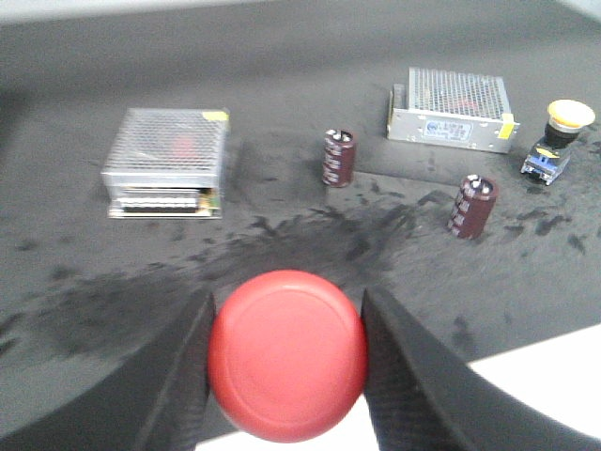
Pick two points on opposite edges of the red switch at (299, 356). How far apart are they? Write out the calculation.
True size ≈ 3.4 cm
Opposite edges: (208, 356), (366, 356)
Size in the image = 366 − 208 = 158 px
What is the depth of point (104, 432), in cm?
6.1
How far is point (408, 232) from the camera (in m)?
0.418
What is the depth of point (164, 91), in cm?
60.2
